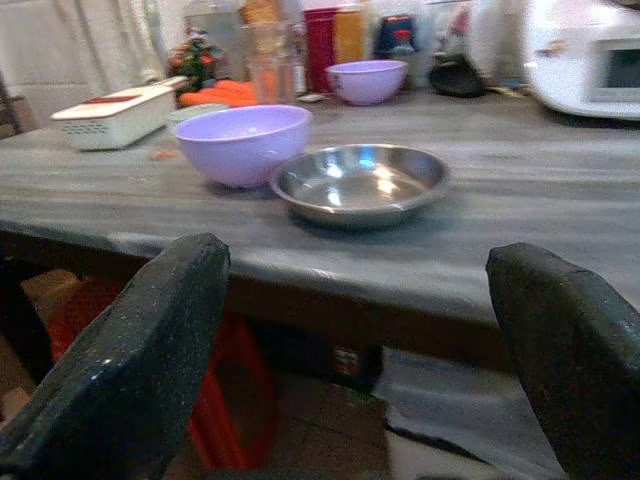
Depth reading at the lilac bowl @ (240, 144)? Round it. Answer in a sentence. It's about 0.36 meters away.
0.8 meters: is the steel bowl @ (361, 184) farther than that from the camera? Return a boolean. false
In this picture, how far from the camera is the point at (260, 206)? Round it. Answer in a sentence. Its depth is about 0.37 meters.
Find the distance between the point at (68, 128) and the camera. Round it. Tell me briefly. 0.58 meters.
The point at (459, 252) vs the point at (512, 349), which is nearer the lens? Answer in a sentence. It's the point at (512, 349).
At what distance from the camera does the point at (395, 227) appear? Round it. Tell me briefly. 0.32 meters.
